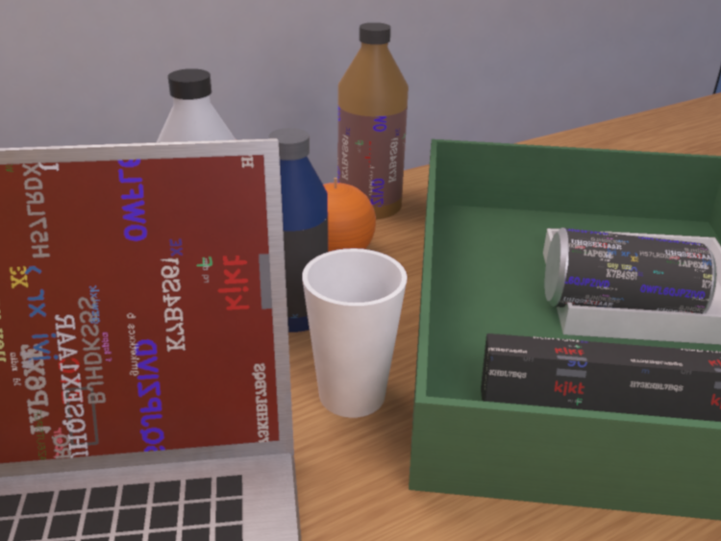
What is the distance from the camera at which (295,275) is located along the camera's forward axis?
589mm

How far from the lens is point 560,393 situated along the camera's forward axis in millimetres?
516

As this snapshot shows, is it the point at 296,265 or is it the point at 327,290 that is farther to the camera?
the point at 296,265

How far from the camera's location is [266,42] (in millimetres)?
1003

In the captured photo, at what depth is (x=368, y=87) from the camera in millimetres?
714

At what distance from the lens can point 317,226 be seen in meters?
0.576

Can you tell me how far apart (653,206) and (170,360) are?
543mm

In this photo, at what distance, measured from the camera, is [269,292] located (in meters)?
0.470

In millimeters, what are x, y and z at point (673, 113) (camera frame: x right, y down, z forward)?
(441, -221, 1065)

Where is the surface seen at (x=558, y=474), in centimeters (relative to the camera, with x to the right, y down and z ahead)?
(12.1, 12.4, 46.1)

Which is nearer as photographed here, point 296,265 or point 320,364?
point 320,364

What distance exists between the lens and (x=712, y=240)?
0.704 meters

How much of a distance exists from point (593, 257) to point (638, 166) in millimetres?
216

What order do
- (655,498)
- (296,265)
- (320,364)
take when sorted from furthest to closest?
(296,265) > (320,364) > (655,498)

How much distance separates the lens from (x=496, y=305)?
0.654 meters

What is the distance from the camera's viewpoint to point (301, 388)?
561 mm

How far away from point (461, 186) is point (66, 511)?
0.506 m

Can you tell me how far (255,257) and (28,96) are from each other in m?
0.561

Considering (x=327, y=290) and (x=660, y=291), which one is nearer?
(x=327, y=290)

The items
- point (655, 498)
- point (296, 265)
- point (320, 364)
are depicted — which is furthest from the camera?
point (296, 265)

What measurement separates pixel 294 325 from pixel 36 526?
24.7 centimetres

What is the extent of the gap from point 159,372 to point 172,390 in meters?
0.014

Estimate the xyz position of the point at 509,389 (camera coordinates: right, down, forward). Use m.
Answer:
(0.102, 0.082, 0.519)
